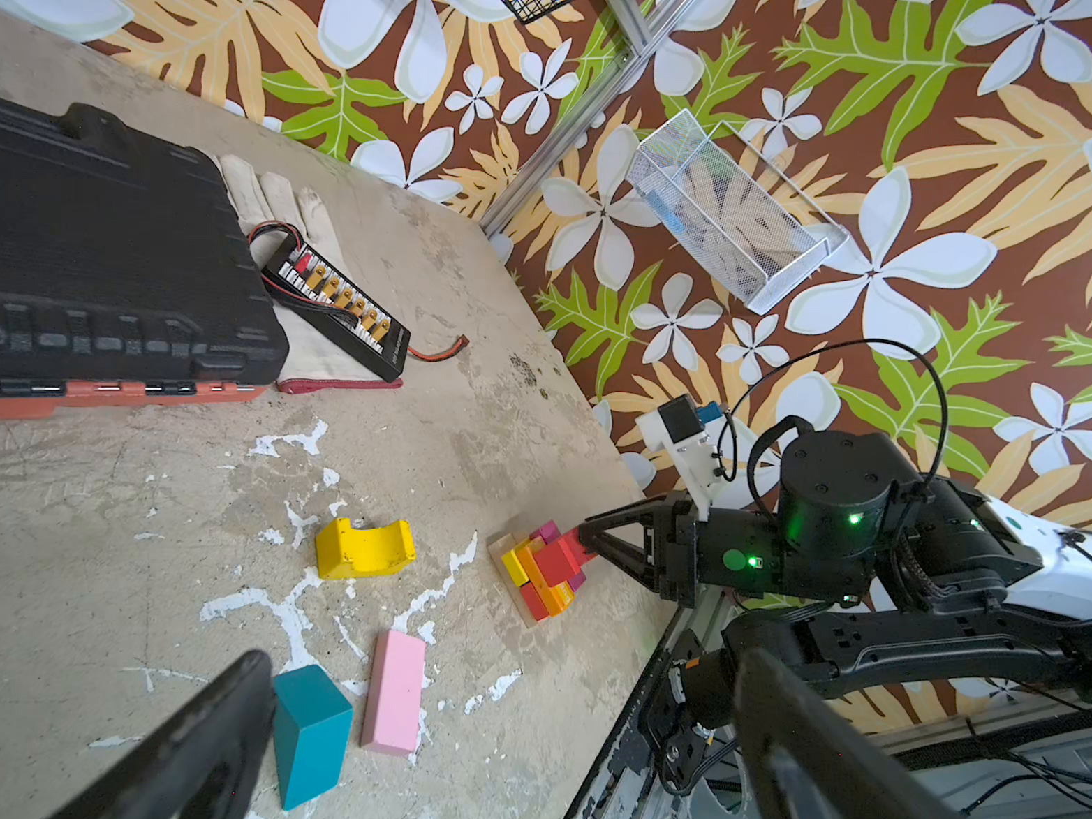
(1) Any idea how far the teal block at x=309, y=728 is from the tower at x=544, y=573? Report lengths in inches.
Solution: The distance is about 8.4 inches.
(2) open gripper how much for the pink brick? Report lengths in inches.
Solution: Looks like 1.3 inches.
(3) between the tower and the teal block which is further from camera
Solution: The tower, by depth.
